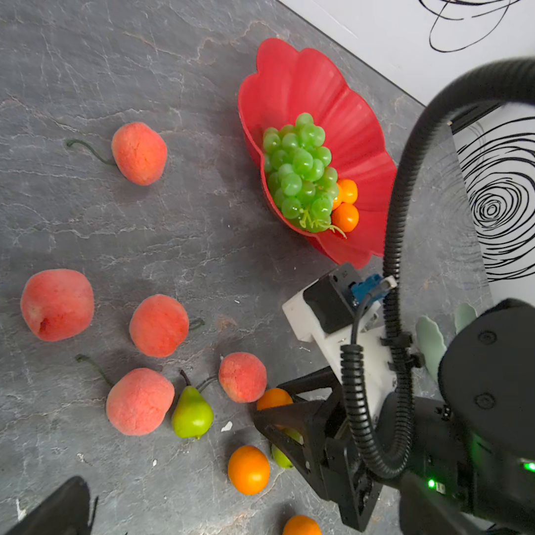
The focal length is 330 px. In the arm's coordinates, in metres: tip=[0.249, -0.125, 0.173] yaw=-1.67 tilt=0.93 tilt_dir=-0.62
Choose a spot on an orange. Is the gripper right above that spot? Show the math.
Orange: at (303, 532)
Spot straight below the gripper: (105, 445)
Offset right in the picture ~ 0.156 m
Offset up in the picture ~ -0.068 m
Picture right, in the arm's axes = (cos(yaw), sin(yaw)) = (cos(-1.67), sin(-1.67)) = (-0.099, -0.995)
Picture up, in the arm's axes = (-sin(yaw), cos(yaw)) = (0.995, -0.099)
Move = offset right * picture right + offset up * picture up = 0.156 * (-0.099, -0.995) + (-0.068) * (0.995, -0.099) = (-0.083, -0.148) m
New position = tip + move = (0.249, -0.125) + (-0.083, -0.148) = (0.166, -0.273) m
Length of the move = sqrt((-0.083)**2 + (-0.148)**2) = 0.170 m
Lined up (within 0.02 m)? 0.170 >= 0.02, so no
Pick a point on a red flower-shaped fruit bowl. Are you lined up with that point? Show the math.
Red flower-shaped fruit bowl: at (296, 83)
Spot straight below the gripper: (105, 445)
Offset right in the picture ~ 0.165 m
Offset up in the picture ~ 0.370 m
Picture right, in the arm's axes = (cos(yaw), sin(yaw)) = (cos(-1.67), sin(-1.67)) = (-0.099, -0.995)
Picture up, in the arm's axes = (-sin(yaw), cos(yaw)) = (0.995, -0.099)
Move = offset right * picture right + offset up * picture up = 0.165 * (-0.099, -0.995) + 0.370 * (0.995, -0.099) = (0.352, -0.201) m
New position = tip + move = (0.249, -0.125) + (0.352, -0.201) = (0.601, -0.326) m
Length of the move = sqrt(0.352**2 + (-0.201)**2) = 0.405 m
Lined up (within 0.02 m)? 0.405 >= 0.02, so no
